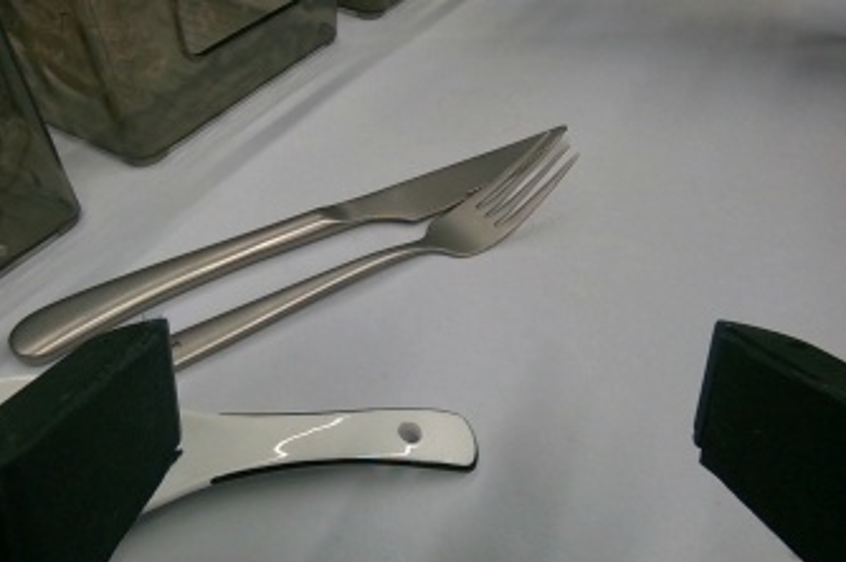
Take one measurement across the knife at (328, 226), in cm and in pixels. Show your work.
Physical span ≈ 20.7 cm
Edge pixels: (11, 347), (527, 151)
Apparent span = √((527 − 11)² + (347 − 151)²) = 552 px
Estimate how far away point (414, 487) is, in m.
0.145
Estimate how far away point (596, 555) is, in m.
0.136
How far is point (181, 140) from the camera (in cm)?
23.5
